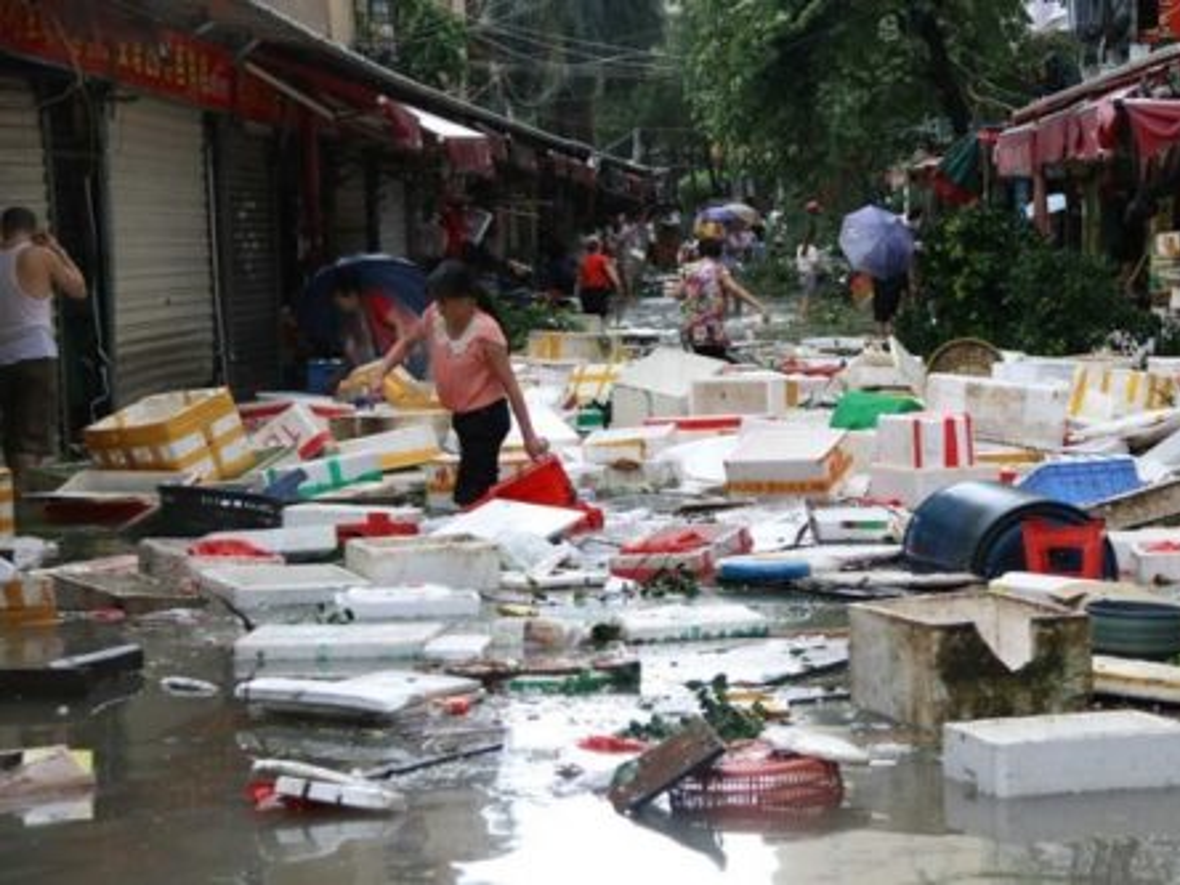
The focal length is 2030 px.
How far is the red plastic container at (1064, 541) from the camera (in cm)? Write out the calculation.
Opposite edges: (1022, 546), (1105, 546)
Real size ≈ 36.3 cm
Size in pixels = 1105 - 1022 = 83 px
Distance = focal length * real size / size in pixels = 2030 * 36.3 / 83 = 887.8 cm
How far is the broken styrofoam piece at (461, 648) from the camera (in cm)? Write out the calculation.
Opposite edges: (422, 648), (490, 647)
Real size ≈ 26.2 cm
Size in pixels = sqrt((490 - 422)^2 + (648 - 647)^2) = 68 px
Distance = focal length * real size / size in pixels = 2030 * 26.2 / 68 = 782.1 cm
